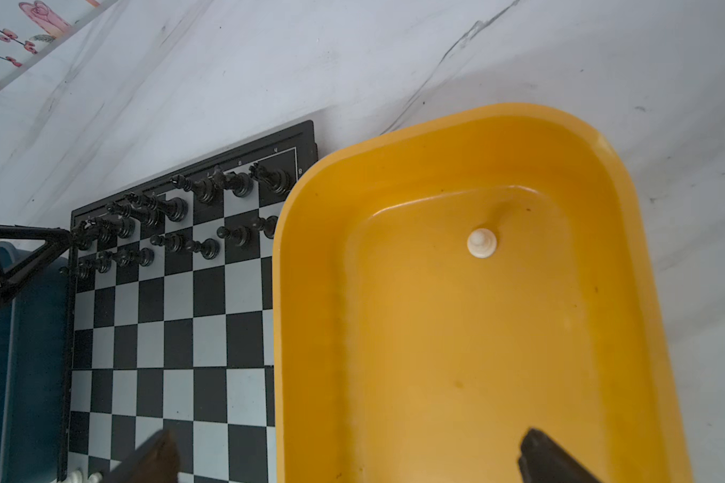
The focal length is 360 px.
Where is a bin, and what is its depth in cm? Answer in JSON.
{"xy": [624, 222], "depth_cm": 12.6}
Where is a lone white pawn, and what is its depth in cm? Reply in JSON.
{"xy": [483, 243], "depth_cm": 19.3}
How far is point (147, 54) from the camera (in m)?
0.399
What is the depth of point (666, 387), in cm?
11.6
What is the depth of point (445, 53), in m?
0.235
